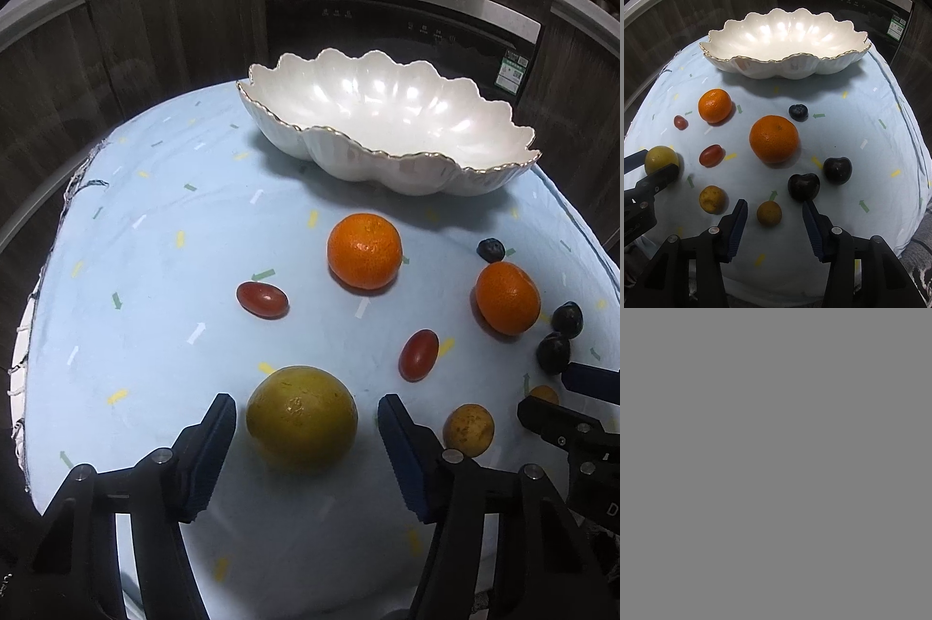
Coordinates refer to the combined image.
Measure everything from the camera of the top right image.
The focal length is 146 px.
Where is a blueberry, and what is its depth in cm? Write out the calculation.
Pixel: (798, 112)
Edge pixels: (788, 113), (808, 113)
Size in pixels = 808 - 788 = 20 px
Physical size ≈ 2.2 cm
Distance = focal length * physical size / size in pixels = 146 * 2.2 / 20 = 16.1 cm
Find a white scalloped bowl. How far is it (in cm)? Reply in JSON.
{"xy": [784, 45], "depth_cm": 21.9}
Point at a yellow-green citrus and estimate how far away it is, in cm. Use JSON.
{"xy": [660, 158], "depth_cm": 12.6}
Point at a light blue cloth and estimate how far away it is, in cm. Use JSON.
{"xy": [856, 147], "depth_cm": 14.5}
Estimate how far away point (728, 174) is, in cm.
15.0
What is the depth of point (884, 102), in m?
0.159
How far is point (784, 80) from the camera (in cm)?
18.8
